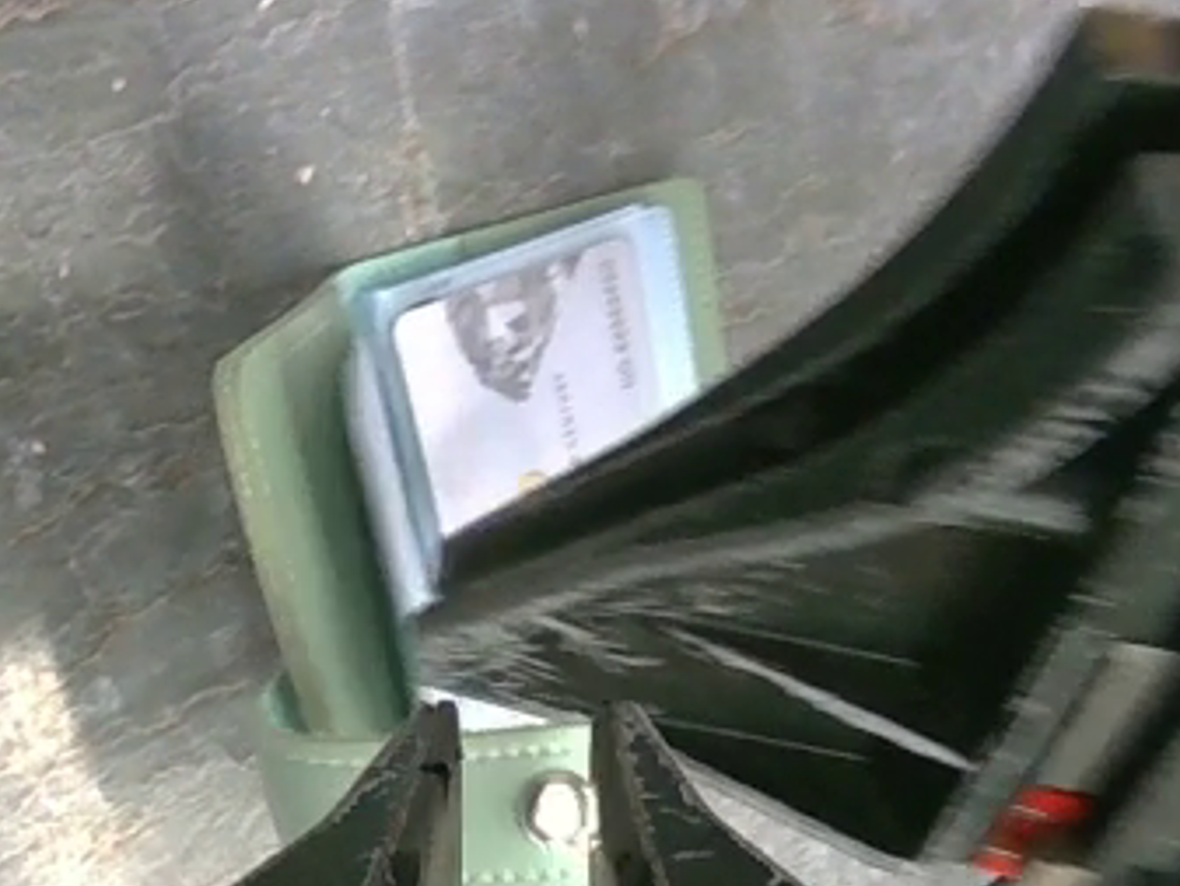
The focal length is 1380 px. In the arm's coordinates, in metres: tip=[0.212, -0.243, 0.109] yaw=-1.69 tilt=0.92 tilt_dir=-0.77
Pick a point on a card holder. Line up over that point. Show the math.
Card holder: pixel (334, 702)
Where the gripper would land: (150, 598)
Error right in the picture ~ 0.025 m
Error up in the picture ~ -0.019 m
Picture right, in the arm's axes = (cos(yaw), sin(yaw)) = (cos(-1.69), sin(-1.69)) = (-0.119, -0.993)
Picture up, in the arm's axes = (-sin(yaw), cos(yaw)) = (0.993, -0.119)
Move = error right * picture right + error up * picture up = 0.025 * (-0.119, -0.993) + (-0.019) * (0.993, -0.119) = (-0.022, -0.023) m
New position = tip + move = (0.212, -0.243) + (-0.022, -0.023) = (0.190, -0.266) m
Length of the move = sqrt((-0.022)**2 + (-0.023)**2) = 0.032 m
Already lined up (within 0.02 m)? 0.032 >= 0.02, so no
